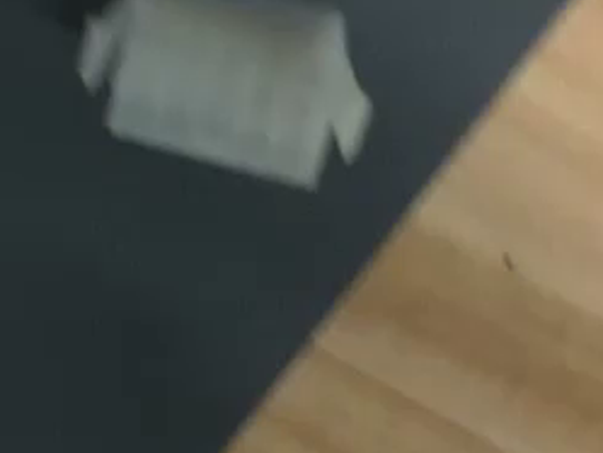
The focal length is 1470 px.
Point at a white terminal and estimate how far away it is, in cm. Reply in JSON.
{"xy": [224, 71], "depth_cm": 16.3}
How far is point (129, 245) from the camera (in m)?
0.19
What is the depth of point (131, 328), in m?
0.20
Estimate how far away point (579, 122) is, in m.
0.18
